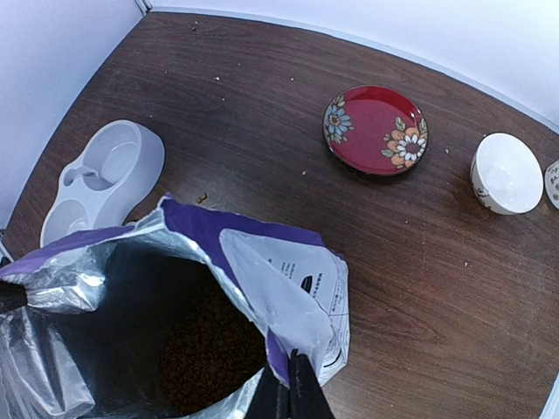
The distance between the camera and point column 535, row 219 comes out to 35 cm.
Between point column 286, row 369 and point column 497, row 329, the one that lies farther from the camera is point column 497, row 329.
The camera sees point column 261, row 180 at a depth of 43 cm.
From the look of it, point column 438, row 312 is 34 cm from the camera.
Point column 400, row 257 sits 37 cm from the camera.
Point column 417, row 111 lies at roughly 41 cm from the camera.
